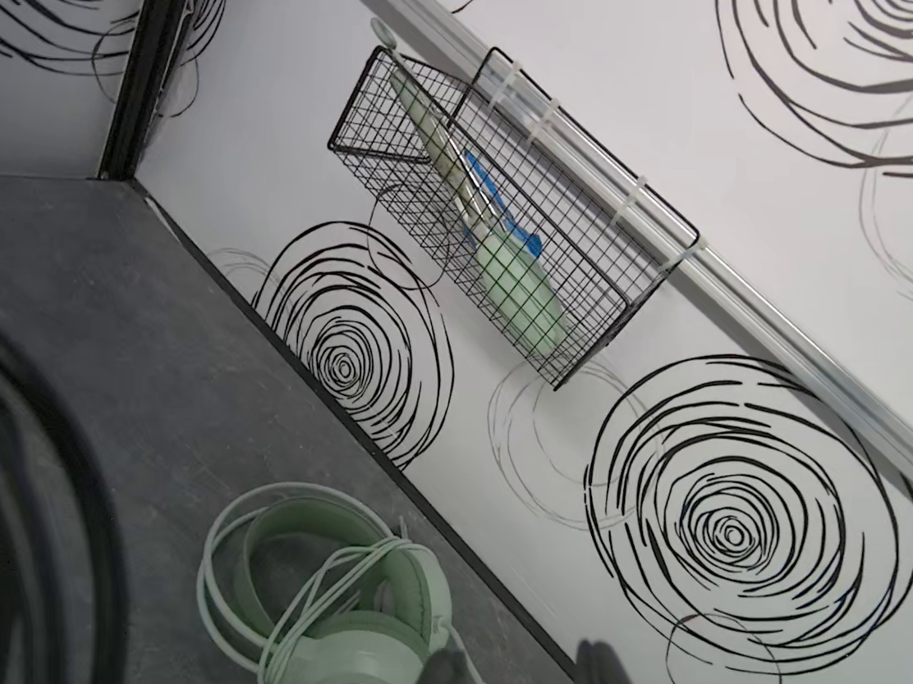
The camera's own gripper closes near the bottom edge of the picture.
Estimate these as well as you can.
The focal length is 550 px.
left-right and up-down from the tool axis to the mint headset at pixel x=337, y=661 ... left by 13 cm, down by 27 cm
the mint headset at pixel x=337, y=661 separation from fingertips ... 36 cm
